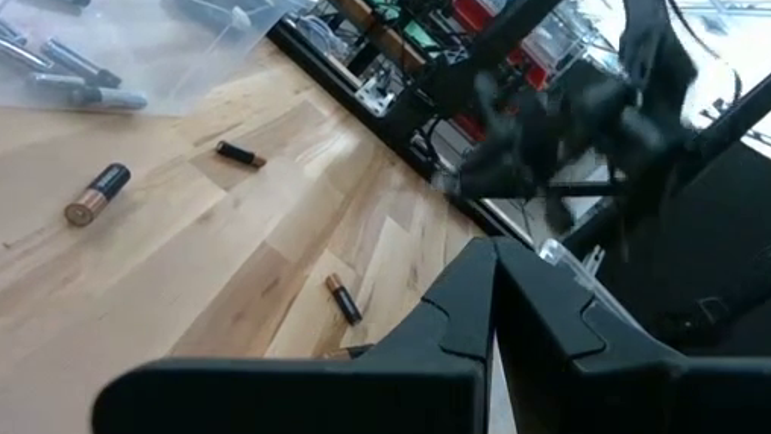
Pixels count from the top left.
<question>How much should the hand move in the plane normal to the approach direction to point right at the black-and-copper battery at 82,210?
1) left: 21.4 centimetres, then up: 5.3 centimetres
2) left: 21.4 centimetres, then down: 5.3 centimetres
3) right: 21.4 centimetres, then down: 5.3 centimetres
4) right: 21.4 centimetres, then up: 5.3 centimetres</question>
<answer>2</answer>
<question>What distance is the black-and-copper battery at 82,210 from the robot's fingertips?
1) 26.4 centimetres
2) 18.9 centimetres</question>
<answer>1</answer>
